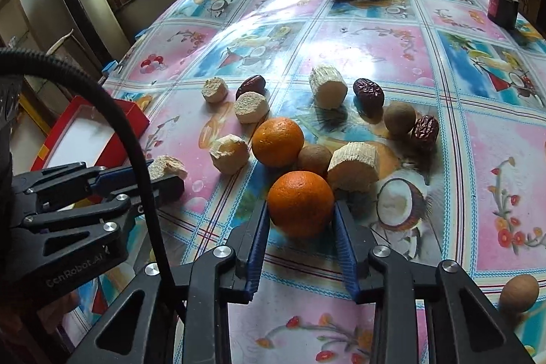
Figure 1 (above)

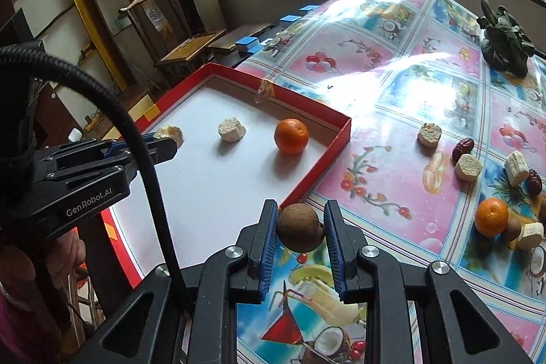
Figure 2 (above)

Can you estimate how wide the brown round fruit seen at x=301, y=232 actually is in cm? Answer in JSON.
{"value_cm": 2.1}
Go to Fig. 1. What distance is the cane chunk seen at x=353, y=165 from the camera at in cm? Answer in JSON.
{"value_cm": 12.0}
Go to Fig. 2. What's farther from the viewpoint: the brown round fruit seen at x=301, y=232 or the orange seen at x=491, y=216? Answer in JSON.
{"value": "orange"}
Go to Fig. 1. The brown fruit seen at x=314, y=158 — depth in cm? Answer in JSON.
{"value_cm": 13.3}
